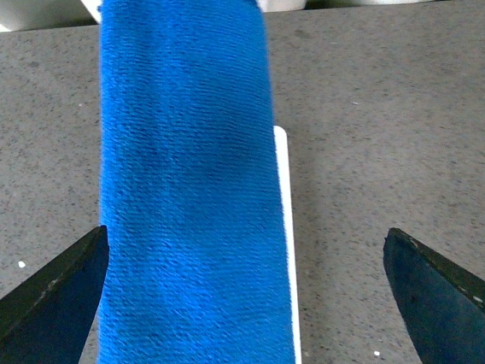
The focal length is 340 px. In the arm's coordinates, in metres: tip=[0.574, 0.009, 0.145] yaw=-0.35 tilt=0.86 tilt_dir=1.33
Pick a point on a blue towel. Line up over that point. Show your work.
Blue towel: pixel (195, 296)
Where the gripper would land: (244, 258)
Offset right in the picture ≈ -0.022 m
Offset up in the picture ≈ -0.018 m
Picture right, in the arm's axes = (cos(yaw), sin(yaw)) = (cos(-0.35), sin(-0.35)) = (0.939, -0.343)
Picture up, in the arm's axes = (-sin(yaw), cos(yaw)) = (0.343, 0.939)
Move = offset right × picture right + offset up × picture up = -0.022 × (0.939, -0.343) + (-0.018) × (0.343, 0.939) = (-0.027, -0.009) m
Target = tip + move = (0.574, 0.009) + (-0.027, -0.009) = (0.547, 0.000) m
Distance to move = √((-0.027)² + (-0.009)²) = 0.028 m
Lined up before the move (within 0.02 m)? 0.028 ≥ 0.02, so no
